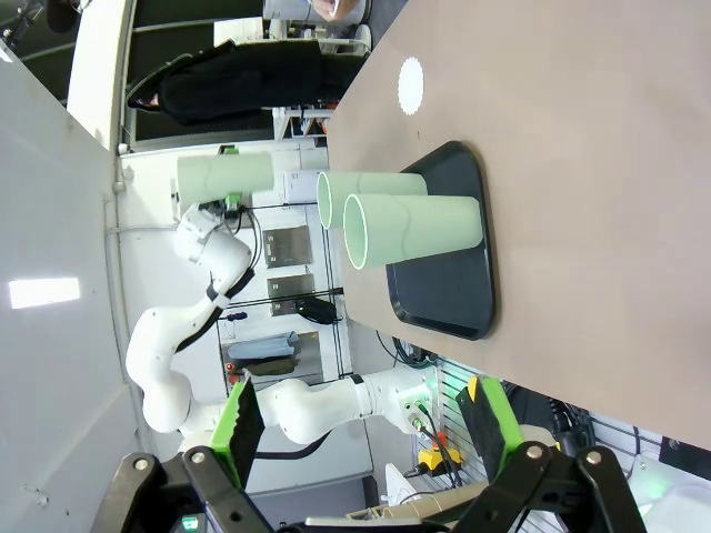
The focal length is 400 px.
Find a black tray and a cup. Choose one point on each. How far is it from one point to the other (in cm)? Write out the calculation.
Black tray: at (442, 293), depth ~ 60.6 cm
Cup: at (389, 230), depth ~ 42.8 cm
Difference in the image plane ~ 12.2 cm
Depth difference = 60.6 - 42.8 = 17.8 cm
Straight-line distance = sqrt(difference in the image plane**2 + depth difference**2) = sqrt(12.2**2 + 17.8**2) = 21.6 cm
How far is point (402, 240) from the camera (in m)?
0.44
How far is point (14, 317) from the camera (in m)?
1.75
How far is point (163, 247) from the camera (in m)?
3.98
